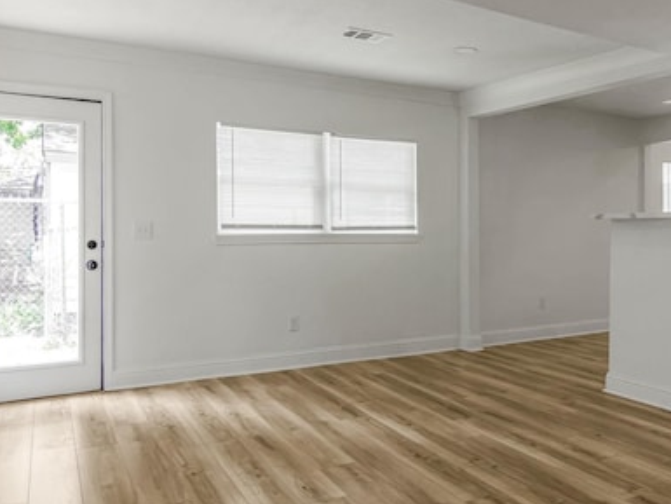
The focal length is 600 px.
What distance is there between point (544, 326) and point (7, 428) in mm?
4931

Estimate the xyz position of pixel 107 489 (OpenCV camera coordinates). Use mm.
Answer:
(-998, 1048, 2814)

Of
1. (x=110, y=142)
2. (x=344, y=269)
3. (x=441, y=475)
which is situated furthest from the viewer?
(x=344, y=269)

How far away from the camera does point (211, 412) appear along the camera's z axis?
13.0 feet

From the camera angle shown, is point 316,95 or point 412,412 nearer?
point 412,412

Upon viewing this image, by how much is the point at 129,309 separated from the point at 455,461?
2.77m

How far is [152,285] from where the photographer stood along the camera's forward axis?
15.5 ft

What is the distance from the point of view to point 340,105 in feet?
17.6

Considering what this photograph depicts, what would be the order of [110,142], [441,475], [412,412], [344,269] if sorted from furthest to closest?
[344,269] → [110,142] → [412,412] → [441,475]

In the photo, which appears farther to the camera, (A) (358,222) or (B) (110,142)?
(A) (358,222)

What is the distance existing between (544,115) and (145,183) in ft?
13.8

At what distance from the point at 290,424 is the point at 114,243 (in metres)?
1.96

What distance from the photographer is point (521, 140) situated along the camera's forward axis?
6.28 meters

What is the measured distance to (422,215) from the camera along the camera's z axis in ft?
19.0

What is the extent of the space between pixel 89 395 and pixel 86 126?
1.92 metres

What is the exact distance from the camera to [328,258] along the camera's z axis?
536 cm

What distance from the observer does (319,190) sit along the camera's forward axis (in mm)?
5358

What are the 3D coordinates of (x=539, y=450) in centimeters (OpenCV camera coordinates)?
(106, 103, 306)

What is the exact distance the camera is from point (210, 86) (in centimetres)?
488

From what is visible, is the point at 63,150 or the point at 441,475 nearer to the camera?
the point at 441,475

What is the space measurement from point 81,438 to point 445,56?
3.57m

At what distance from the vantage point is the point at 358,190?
18.1ft

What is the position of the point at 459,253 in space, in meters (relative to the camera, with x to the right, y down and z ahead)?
(1.25, 0.02, 5.95)
